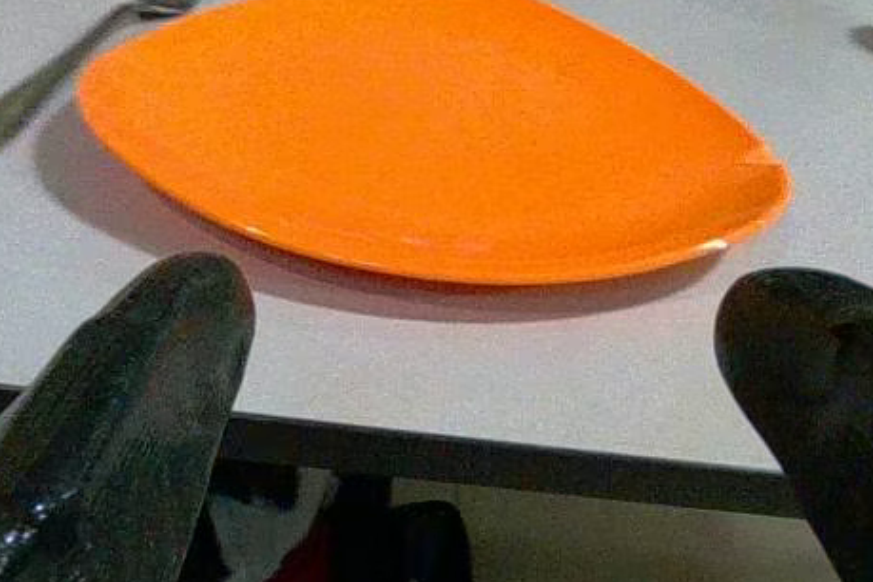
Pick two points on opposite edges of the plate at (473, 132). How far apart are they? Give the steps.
True span ~ 22.9 cm
Opposite edges: (76, 89), (785, 167)
Span in pixels = sqrt((785 - 76)**2 + (167 - 89)**2) = 713 px
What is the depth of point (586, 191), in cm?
25.7
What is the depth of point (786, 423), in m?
0.089
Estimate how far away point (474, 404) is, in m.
0.178
